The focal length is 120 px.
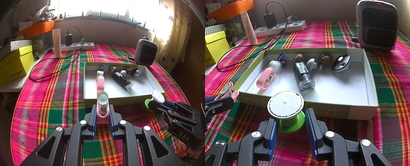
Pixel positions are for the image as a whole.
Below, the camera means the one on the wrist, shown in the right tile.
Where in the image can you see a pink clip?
(266, 78)

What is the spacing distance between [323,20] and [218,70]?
1.795 feet

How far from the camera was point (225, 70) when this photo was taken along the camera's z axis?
12.80 inches

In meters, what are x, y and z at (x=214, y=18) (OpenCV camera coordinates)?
(-0.502, -0.364, 0.443)

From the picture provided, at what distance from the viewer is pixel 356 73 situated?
0.753 ft

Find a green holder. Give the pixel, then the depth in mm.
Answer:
(292, 123), 115 mm

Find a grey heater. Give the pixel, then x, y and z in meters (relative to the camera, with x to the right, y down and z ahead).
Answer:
(377, 25), at (0.179, -0.139, 0.238)

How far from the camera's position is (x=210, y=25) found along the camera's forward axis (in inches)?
18.38

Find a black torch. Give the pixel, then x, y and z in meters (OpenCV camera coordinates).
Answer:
(304,75), at (-0.006, -0.013, 0.213)

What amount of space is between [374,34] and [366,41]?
0.101 feet

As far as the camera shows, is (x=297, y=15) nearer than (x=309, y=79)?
No

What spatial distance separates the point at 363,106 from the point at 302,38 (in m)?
0.32

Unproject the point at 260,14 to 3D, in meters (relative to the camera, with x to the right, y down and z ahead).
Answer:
(-0.271, -0.418, 0.596)

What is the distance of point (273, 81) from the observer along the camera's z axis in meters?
0.25

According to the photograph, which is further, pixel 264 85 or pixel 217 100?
pixel 264 85

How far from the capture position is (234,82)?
0.27 metres

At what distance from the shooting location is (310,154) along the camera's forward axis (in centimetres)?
13.6

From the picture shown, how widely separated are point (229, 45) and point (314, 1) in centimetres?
48.9

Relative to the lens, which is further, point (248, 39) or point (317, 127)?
point (248, 39)

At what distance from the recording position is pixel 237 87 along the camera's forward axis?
0.20 meters

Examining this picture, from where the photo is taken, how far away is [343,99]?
0.19 m
